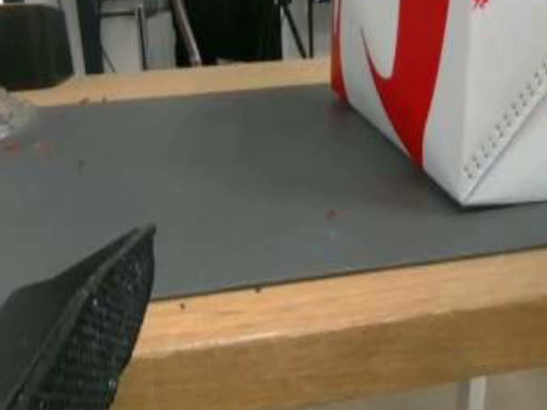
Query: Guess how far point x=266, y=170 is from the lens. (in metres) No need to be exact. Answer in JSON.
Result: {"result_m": 0.31}
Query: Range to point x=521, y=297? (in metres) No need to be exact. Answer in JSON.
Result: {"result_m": 0.16}
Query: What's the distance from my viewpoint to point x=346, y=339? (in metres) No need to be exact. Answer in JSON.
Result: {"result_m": 0.16}
